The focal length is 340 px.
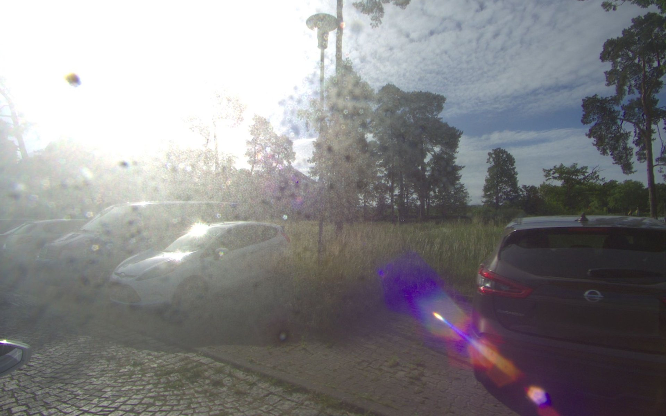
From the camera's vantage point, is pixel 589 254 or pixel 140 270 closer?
pixel 589 254

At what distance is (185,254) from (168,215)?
2623 mm

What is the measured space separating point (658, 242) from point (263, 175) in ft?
234

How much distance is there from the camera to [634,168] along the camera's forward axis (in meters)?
36.1

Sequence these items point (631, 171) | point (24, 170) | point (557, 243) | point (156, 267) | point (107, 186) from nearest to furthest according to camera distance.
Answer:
point (557, 243), point (156, 267), point (24, 170), point (107, 186), point (631, 171)

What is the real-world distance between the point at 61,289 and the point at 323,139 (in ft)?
21.8

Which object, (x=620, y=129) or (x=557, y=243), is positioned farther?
(x=620, y=129)

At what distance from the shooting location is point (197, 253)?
6137 mm

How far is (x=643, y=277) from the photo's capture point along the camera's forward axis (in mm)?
2263

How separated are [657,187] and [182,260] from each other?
143 ft

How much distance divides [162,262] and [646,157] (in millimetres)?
47338

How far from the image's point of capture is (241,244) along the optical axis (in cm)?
750

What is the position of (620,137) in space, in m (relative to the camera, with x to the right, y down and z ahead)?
(31.34, -8.13, 37.23)

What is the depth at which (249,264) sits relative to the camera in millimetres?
7060

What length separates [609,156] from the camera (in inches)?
1475

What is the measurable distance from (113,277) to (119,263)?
12.5 inches

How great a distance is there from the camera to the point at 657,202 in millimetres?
32869

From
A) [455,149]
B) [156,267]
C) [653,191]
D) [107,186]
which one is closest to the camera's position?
[156,267]

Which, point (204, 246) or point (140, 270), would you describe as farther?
point (204, 246)

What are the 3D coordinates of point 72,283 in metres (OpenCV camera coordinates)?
(-5.05, 1.29, 6.59)

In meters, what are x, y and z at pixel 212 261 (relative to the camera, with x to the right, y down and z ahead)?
(-2.24, 0.83, 6.30)

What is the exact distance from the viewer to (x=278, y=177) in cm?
6584

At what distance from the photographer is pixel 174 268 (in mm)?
5735
